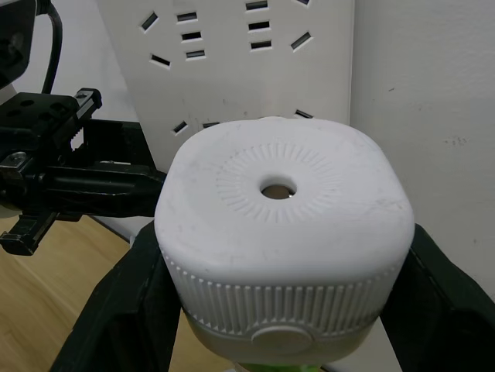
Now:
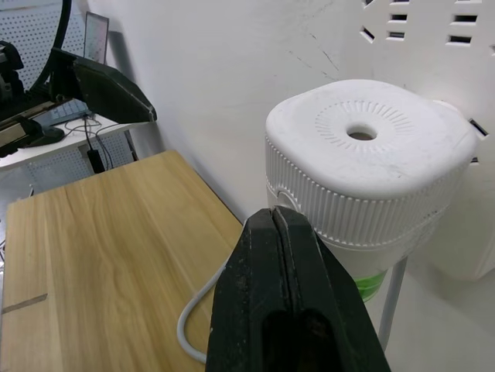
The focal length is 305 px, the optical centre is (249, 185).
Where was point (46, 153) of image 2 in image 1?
out of view
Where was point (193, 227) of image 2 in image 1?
[87, 268]
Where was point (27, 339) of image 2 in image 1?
out of view
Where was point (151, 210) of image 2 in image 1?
[30, 266]
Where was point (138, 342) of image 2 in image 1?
out of view
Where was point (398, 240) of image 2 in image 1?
moved
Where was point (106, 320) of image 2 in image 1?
out of view
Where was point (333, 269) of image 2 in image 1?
on the gripper
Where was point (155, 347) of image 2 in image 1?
out of view
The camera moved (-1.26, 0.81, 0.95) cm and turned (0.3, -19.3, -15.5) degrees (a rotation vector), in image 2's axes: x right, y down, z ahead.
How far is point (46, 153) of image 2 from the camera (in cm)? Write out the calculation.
Match in image 1: out of view, so can't triangulate
Depth ≈ 79.1 cm
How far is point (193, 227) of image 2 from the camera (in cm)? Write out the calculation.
Match in image 1: (87, 268)
Lens distortion: small
With the camera's turn undone = (87, 268) rotated by (-0.3, 19.3, 15.5) degrees = (187, 232)
Disparity in x = 187 - 193 = -6 px, too small to triangulate
Depth ≈ 41.3 cm
